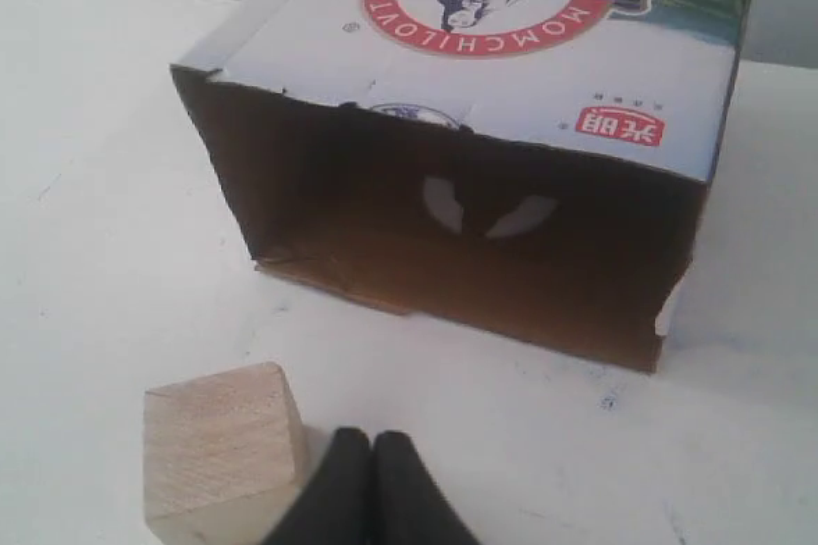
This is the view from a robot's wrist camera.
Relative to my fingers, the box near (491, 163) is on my right.
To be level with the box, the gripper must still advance 35.1 centimetres.
